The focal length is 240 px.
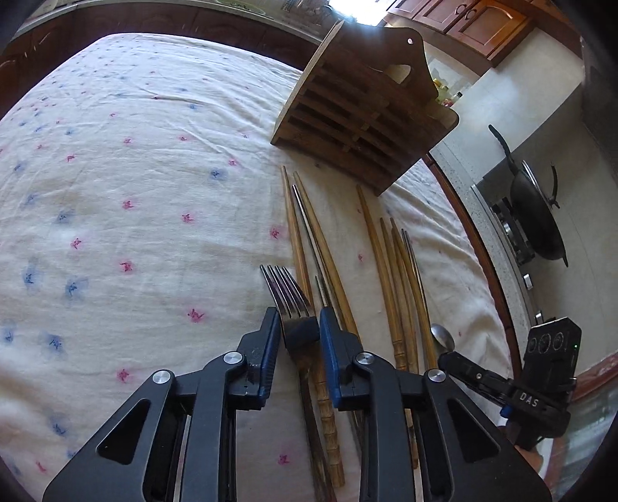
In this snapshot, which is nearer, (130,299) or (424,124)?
(130,299)

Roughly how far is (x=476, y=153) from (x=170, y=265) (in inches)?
38.30

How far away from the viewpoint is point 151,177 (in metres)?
0.127

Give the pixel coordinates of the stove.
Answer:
(514, 236)

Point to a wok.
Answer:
(535,216)

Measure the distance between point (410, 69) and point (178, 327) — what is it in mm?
247

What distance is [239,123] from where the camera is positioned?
7.87 inches

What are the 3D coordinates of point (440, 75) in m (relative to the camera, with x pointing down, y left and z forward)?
(-1.025, -0.826, 0.890)

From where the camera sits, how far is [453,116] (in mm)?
172

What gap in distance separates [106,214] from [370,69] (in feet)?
0.698

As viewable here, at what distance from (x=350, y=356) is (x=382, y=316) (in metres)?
0.099

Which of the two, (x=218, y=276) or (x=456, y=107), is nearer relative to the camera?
(x=218, y=276)

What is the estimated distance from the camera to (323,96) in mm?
170

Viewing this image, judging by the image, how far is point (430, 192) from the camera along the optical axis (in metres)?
0.399

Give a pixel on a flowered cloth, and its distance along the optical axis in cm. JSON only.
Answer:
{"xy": [135, 174], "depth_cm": 12.1}

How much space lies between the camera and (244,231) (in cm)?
14.5

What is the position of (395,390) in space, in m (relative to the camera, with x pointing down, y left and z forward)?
(0.042, -0.030, 0.060)

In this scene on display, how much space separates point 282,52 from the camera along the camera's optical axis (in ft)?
2.871

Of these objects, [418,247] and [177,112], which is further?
[418,247]

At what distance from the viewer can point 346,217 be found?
0.207 metres
